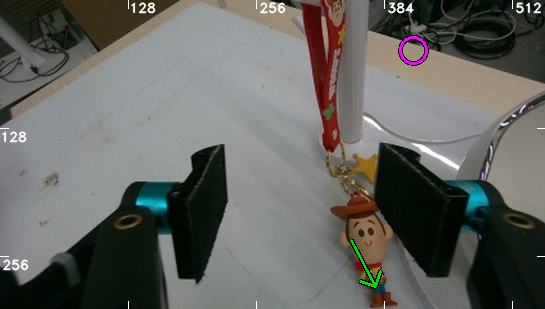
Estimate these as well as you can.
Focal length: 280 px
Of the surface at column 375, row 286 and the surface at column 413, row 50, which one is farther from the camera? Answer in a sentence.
Between the surface at column 413, row 50 and the surface at column 375, row 286, the more distant from the lens is the surface at column 413, row 50.
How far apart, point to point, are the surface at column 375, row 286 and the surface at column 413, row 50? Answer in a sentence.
Going straight from the surface at column 375, row 286 to the surface at column 413, row 50 covers 280 mm.
